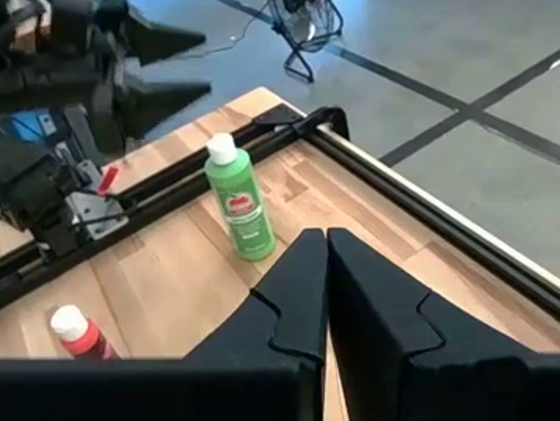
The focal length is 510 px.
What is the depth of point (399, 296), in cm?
7.4
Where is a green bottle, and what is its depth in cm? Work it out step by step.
Position in the image: (228, 165)
Opposite edges: (218, 203), (257, 190)
Span in the image = √((257 - 218)² + (203 - 190)²) = 41 px
Actual span ≈ 4.5 cm
Depth = focal length × actual span / span in the image = 510 × 4.5 / 41 = 56.0 cm
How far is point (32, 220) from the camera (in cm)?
61.0
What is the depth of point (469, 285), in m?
0.527
